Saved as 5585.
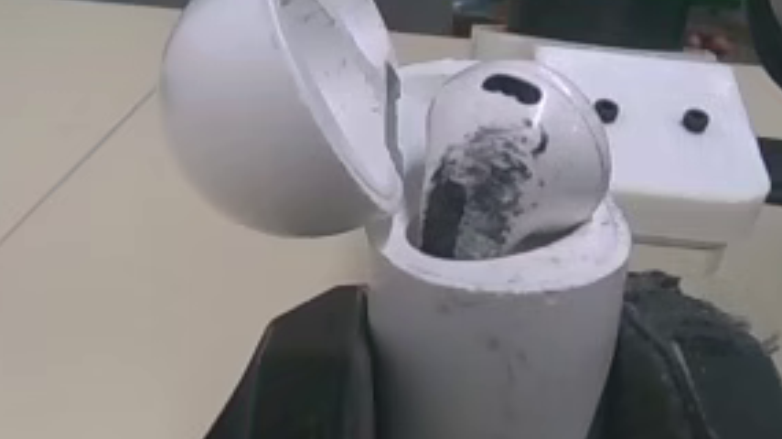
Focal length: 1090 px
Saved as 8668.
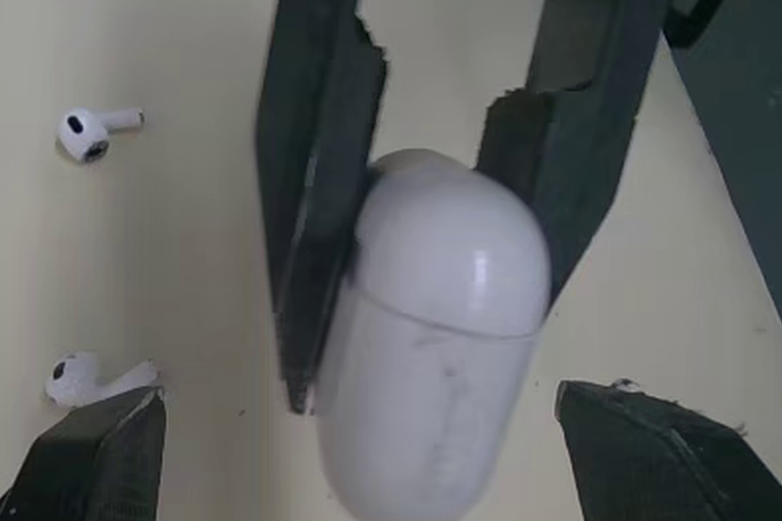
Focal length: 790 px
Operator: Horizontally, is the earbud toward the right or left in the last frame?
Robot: left
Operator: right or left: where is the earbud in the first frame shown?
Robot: right
